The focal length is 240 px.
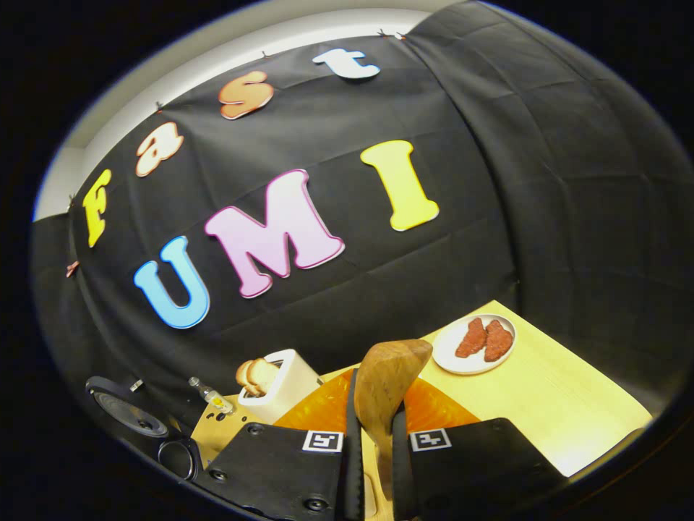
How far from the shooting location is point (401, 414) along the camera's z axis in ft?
0.25

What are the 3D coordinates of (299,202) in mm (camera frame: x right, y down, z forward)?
(-138, -185, 632)

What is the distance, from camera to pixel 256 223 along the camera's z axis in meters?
0.62

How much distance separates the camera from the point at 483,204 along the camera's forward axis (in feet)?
2.26

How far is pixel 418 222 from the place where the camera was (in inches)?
26.70

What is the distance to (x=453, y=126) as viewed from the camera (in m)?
0.64

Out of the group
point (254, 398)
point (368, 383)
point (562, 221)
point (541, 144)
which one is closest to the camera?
point (368, 383)

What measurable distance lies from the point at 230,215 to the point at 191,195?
17.7cm

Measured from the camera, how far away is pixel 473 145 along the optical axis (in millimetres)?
657

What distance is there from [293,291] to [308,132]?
0.55 meters

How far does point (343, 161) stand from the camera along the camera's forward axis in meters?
0.63

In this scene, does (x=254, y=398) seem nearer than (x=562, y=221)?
Yes

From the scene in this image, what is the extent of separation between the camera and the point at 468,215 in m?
0.69

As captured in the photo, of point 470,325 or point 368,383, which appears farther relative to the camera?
point 470,325

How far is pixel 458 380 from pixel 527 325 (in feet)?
0.74

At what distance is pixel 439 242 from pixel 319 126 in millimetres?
571

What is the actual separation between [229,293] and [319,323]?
0.30 m

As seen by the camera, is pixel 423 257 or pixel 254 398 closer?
pixel 254 398

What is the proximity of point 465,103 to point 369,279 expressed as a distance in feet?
2.72

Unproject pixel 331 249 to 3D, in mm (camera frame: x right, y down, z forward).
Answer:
(-45, -36, 660)

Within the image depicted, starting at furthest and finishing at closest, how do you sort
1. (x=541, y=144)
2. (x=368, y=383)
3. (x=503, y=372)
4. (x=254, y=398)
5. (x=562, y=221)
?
1. (x=562, y=221)
2. (x=541, y=144)
3. (x=254, y=398)
4. (x=503, y=372)
5. (x=368, y=383)

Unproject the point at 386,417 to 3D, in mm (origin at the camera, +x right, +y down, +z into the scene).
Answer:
(15, 77, 77)

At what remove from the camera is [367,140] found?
24.75 inches
